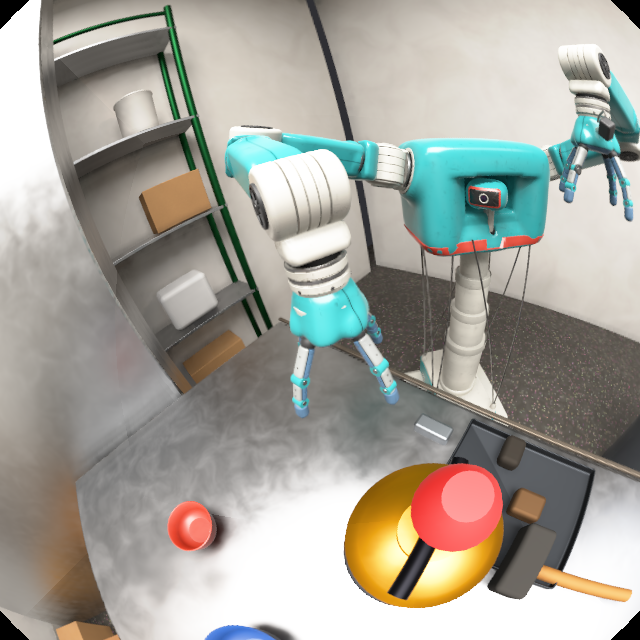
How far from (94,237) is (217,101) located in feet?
3.968

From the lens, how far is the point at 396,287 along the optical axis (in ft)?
7.389

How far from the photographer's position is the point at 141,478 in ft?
1.294

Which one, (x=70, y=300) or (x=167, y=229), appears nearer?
(x=70, y=300)

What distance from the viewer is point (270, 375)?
58.4cm

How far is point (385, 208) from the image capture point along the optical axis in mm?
2201

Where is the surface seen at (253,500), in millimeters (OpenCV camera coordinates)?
(-109, 297, 348)

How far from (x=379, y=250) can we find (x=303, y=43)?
2120mm

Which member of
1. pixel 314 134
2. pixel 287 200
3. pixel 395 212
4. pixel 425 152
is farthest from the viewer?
pixel 395 212

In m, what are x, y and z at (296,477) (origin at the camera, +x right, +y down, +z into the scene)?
(-0.039, 0.258, 0.373)

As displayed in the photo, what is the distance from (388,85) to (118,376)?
2.392m

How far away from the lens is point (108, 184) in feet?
2.873

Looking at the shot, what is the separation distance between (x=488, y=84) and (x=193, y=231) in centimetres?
212.4

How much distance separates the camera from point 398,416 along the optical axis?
425 millimetres

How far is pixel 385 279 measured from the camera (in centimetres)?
240.8

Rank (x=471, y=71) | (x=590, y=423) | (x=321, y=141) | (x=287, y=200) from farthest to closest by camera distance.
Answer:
(x=471, y=71)
(x=590, y=423)
(x=321, y=141)
(x=287, y=200)

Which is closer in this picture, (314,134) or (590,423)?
(590,423)

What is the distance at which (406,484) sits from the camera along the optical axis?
19.9 cm

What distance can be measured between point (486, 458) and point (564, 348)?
165.3 cm

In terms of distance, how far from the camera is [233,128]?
334 millimetres

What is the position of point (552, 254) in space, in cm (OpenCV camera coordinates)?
(167.8, -47.3, 130.9)

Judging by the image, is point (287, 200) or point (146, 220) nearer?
point (287, 200)

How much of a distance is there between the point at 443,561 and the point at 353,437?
11.43 inches
